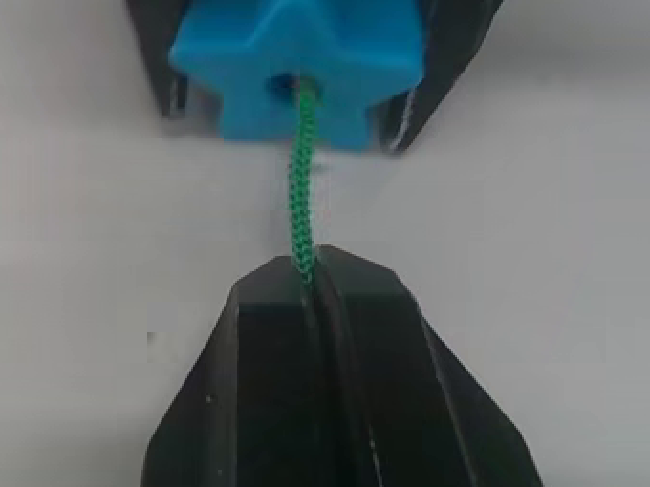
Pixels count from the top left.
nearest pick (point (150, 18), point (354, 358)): point (354, 358)
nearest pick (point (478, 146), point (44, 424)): point (44, 424)
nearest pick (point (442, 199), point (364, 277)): point (364, 277)
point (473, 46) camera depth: 3.8 in
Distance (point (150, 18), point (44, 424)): 2.1 in
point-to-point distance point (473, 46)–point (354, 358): 1.9 in
